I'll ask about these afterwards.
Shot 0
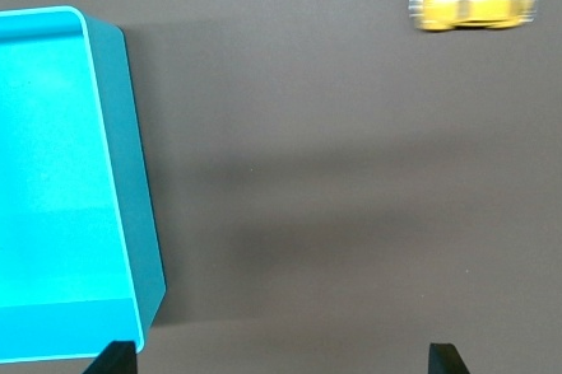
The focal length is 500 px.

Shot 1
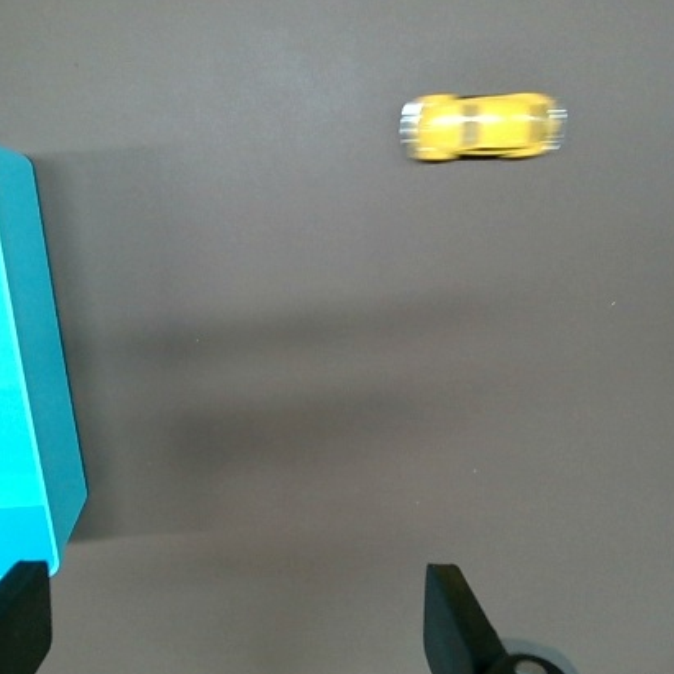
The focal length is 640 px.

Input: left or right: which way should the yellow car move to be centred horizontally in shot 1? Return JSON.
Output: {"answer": "left"}
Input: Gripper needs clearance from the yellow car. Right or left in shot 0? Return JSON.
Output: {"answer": "left"}
